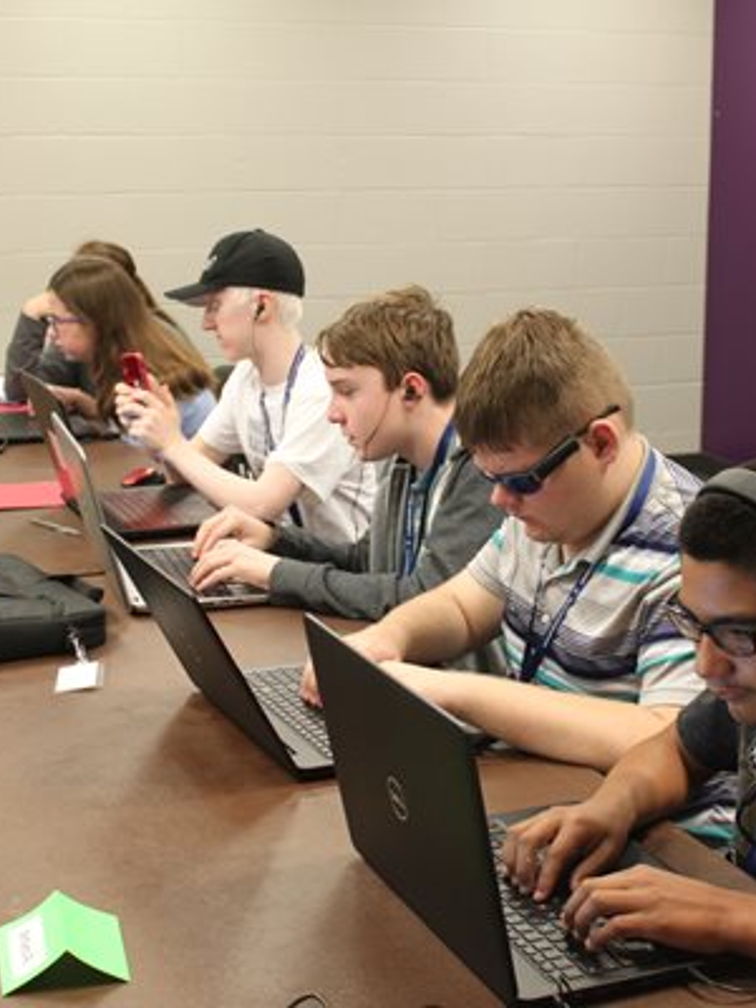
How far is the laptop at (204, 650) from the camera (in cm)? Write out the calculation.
Edge pixels: (111, 554), (329, 747)
Actual size ≈ 35.5 cm
Apparent size = sqrt((329 - 111)^2 + (747 - 554)^2) = 291 px
Focal length ≈ 1600 px
Depth = focal length * actual size / apparent size = 1600 * 35.5 / 291 = 195.2 cm
